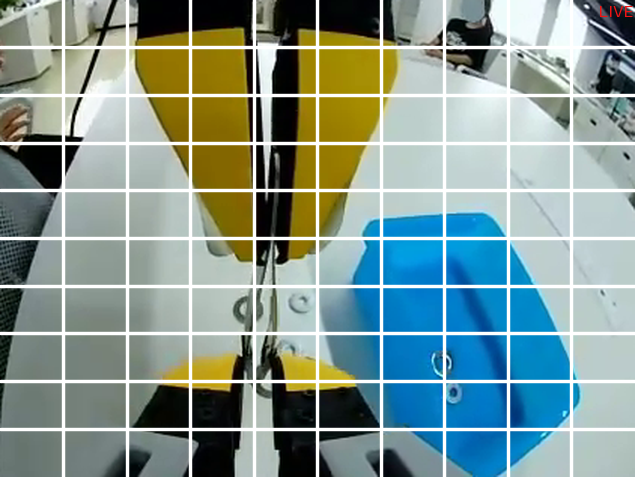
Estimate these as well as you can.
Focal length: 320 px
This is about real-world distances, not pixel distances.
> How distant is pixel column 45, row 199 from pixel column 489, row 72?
Approximately 339.7 centimetres.
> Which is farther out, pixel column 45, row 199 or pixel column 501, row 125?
I'd go with pixel column 501, row 125.
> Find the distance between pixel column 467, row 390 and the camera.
That's 18.5 centimetres.
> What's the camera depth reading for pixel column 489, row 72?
Maybe 249.3 centimetres.
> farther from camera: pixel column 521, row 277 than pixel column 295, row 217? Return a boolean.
true
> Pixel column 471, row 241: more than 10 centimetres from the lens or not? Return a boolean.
true
